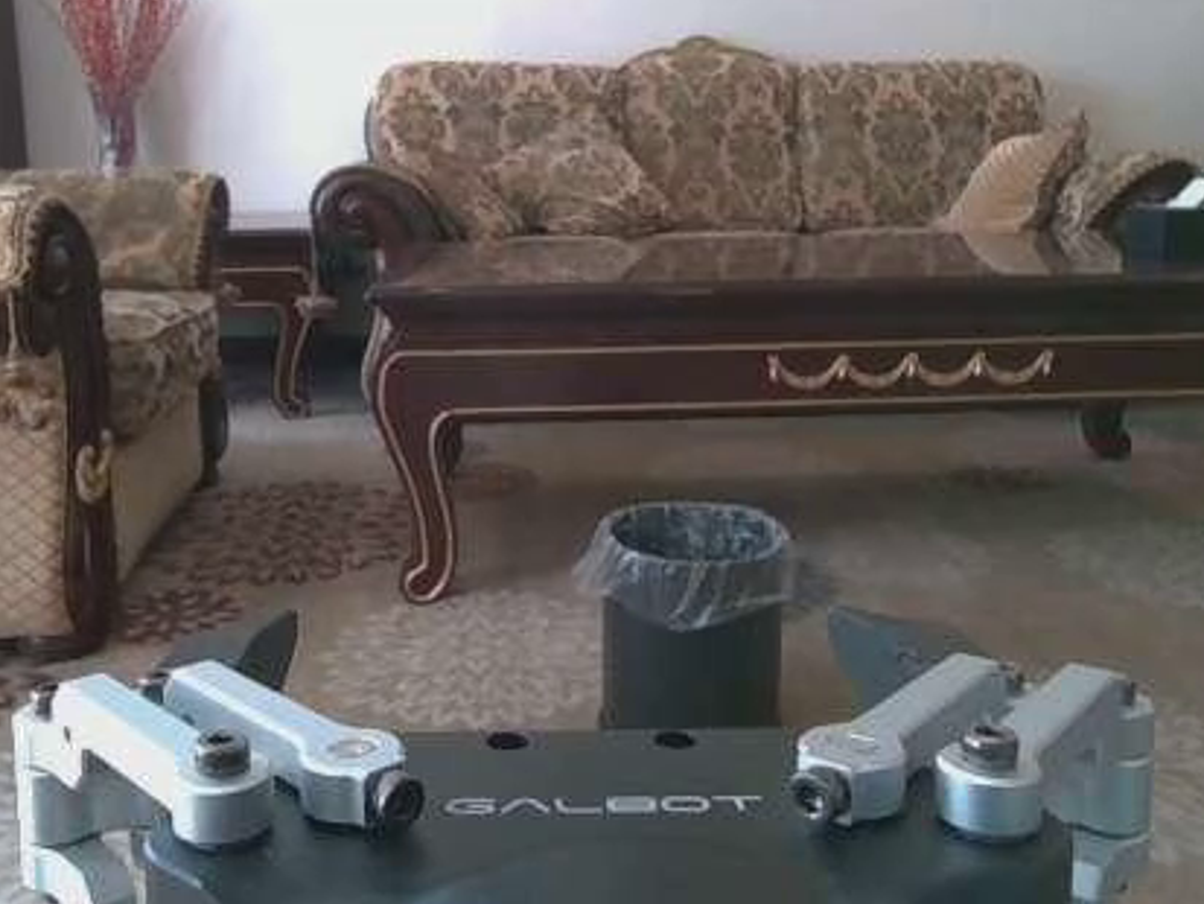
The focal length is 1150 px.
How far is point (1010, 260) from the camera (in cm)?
194.6
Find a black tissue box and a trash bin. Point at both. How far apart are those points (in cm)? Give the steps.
Black tissue box: pixel (1158, 234), depth: about 195.8 cm
Trash bin: pixel (692, 578), depth: about 126.6 cm
Gap in the image plane: about 102.4 cm
Depth gap = 195.8 - 126.6 = 69.2 cm
Total distance = sqrt(gap in the image plane^2 + depth gap^2) = sqrt(102.4^2 + 69.2^2) = 123.6 cm
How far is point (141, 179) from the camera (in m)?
2.156
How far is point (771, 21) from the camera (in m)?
3.699
